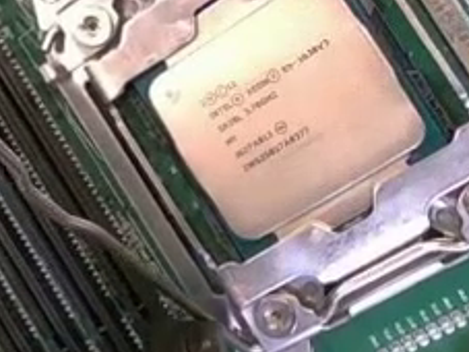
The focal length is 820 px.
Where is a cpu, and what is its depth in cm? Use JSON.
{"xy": [286, 108], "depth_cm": 15.7}
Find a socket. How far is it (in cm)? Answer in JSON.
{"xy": [79, 44], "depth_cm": 17.0}
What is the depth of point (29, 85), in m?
0.179
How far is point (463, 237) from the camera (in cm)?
15.3
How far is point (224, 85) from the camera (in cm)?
16.0
